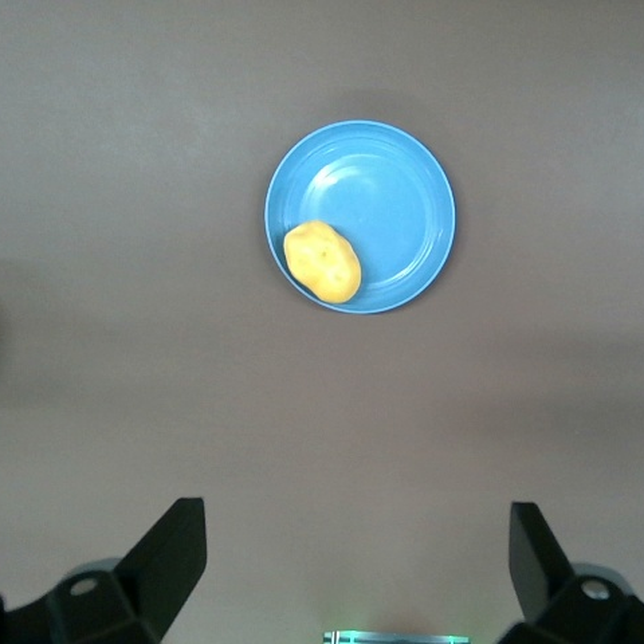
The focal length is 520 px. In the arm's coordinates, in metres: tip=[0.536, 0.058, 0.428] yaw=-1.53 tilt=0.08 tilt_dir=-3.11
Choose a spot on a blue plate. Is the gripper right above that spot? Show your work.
Blue plate: pixel (364, 177)
Spot straight below the gripper: (382, 306)
Gap right in the image ≈ -0.018 m
Gap up in the image ≈ 0.137 m
Image right, in the arm's axes = (cos(yaw), sin(yaw)) = (cos(-1.53), sin(-1.53)) = (0.041, -0.999)
Image up, in the arm's axes = (-sin(yaw), cos(yaw)) = (0.999, 0.041)
Move = gap right × image right + gap up × image up = -0.018 × (0.041, -0.999) + 0.137 × (0.999, 0.041) = (0.136, 0.024) m
Target = tip + move = (0.536, 0.058) + (0.136, 0.024) = (0.672, 0.082) m
Length of the move = √(0.136² + 0.024²) = 0.138 m
Lined up (within 0.02 m)? 0.138 ≥ 0.02, so no
